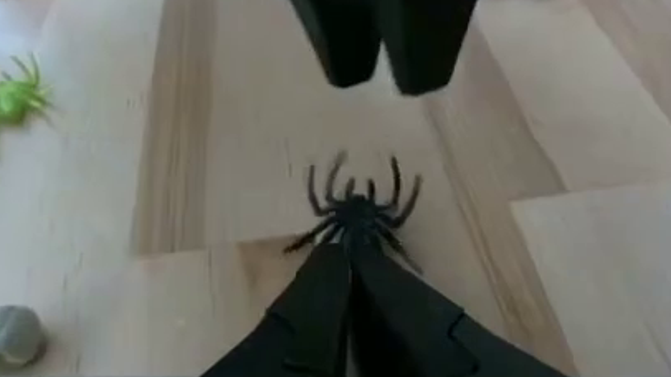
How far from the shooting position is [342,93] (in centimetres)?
14.7

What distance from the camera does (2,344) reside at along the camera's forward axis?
9.9cm

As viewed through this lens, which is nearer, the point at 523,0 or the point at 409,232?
the point at 409,232

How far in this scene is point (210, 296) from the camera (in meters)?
0.113

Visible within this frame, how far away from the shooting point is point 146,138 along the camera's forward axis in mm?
143

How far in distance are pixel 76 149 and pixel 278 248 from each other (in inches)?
2.68

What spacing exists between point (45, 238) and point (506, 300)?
0.106 meters

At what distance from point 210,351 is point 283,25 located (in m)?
0.105

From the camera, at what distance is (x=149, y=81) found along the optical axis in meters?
0.158

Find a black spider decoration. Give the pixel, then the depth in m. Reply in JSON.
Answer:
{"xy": [354, 209], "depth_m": 0.123}

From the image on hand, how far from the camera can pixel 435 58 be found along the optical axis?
10.5cm

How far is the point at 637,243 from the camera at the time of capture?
0.368 feet

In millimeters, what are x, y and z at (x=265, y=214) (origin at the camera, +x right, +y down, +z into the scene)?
(-17, 6, 124)

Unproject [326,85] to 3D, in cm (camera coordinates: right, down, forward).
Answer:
(-0.3, -2.9, 15.0)

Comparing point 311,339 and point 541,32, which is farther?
point 541,32

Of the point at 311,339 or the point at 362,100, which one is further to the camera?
the point at 362,100

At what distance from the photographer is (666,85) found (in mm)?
138

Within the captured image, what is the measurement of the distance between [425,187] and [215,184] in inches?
2.00
